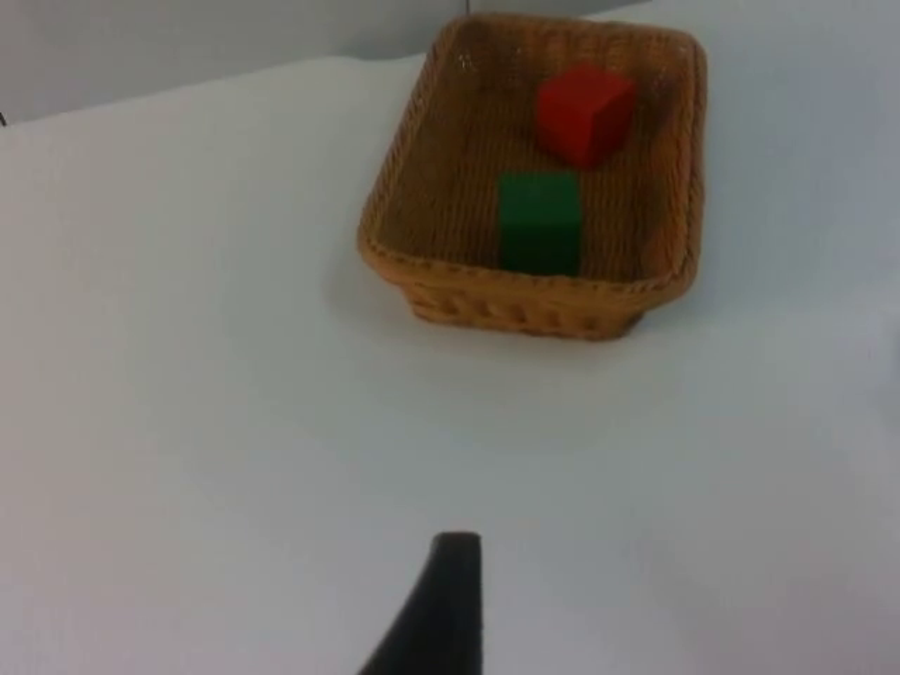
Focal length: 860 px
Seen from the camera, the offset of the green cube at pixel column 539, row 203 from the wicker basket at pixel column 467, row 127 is 0.041 m to the right, 0.080 m down and 0.135 m back.
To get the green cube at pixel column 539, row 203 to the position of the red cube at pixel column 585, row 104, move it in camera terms 0.038 m to the right, 0.079 m up and 0.072 m forward.
